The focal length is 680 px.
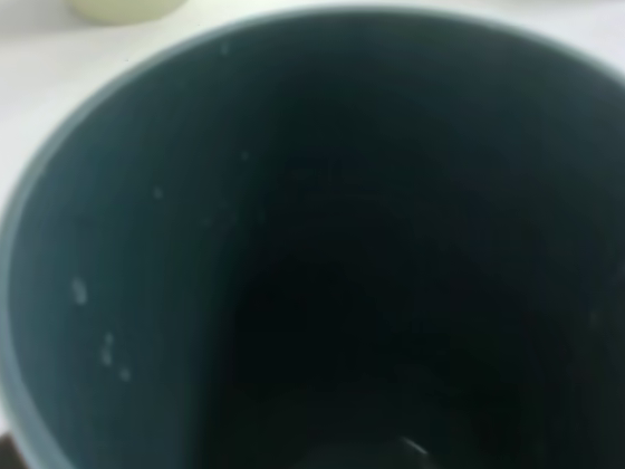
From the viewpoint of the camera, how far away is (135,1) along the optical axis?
32.7cm

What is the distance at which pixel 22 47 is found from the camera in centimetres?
31.6

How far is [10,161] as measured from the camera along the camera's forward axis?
25.4cm

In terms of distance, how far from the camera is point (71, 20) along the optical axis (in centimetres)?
33.6

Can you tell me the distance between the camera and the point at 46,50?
31.4 centimetres

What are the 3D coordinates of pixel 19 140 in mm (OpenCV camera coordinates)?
(-114, -37, 264)

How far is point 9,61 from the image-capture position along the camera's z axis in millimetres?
307

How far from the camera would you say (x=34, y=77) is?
29.7cm

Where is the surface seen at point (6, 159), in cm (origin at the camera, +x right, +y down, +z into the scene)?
(-11.5, -2.8, 25.5)

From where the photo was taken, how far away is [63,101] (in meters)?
0.28

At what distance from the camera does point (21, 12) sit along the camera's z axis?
342 mm

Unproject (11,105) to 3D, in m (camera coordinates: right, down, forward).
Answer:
(-0.125, -0.053, 0.281)
